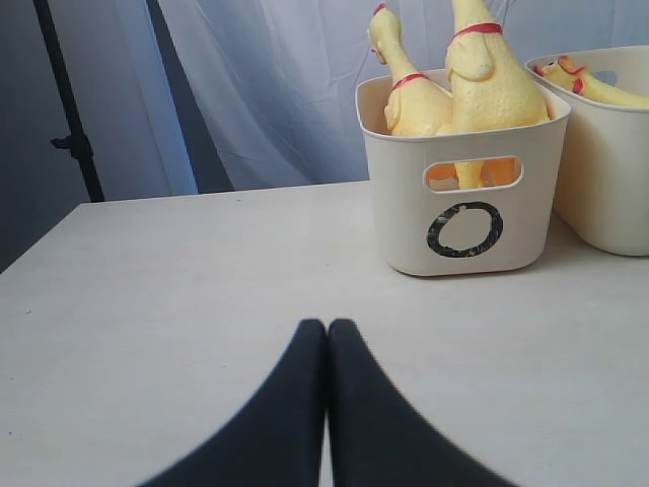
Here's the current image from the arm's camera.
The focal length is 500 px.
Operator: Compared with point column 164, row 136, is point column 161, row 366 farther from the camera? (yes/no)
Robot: No
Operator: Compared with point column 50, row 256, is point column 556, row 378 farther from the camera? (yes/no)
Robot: No
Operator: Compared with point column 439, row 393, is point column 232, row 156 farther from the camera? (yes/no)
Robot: Yes
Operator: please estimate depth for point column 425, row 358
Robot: 38.3 centimetres
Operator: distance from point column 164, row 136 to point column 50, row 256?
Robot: 49.3 centimetres
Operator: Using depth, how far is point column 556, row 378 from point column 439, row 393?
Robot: 8.2 centimetres
